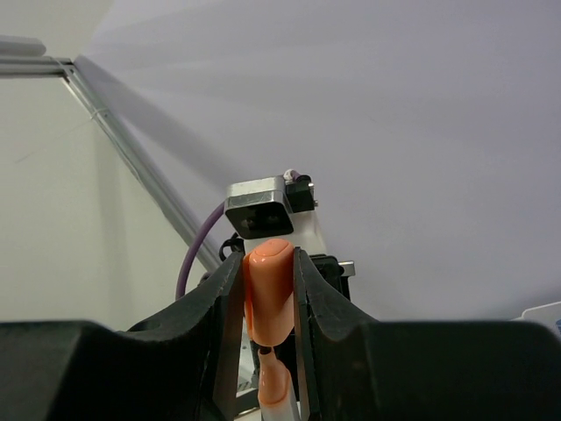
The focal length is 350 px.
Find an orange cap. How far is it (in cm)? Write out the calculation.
Position in the image: (267, 267)
Edges: (268, 240), (269, 346)
Size in pixels = sqrt((269 - 268)**2 + (346 - 240)**2) = 106 px
Real size ~ 4.1 cm
Distance from the camera = focal length * real size / size in pixels = 350 * 4.1 / 106 = 13.5 cm
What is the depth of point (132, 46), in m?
0.669
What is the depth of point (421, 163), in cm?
58.3
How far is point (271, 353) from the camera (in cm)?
19.7
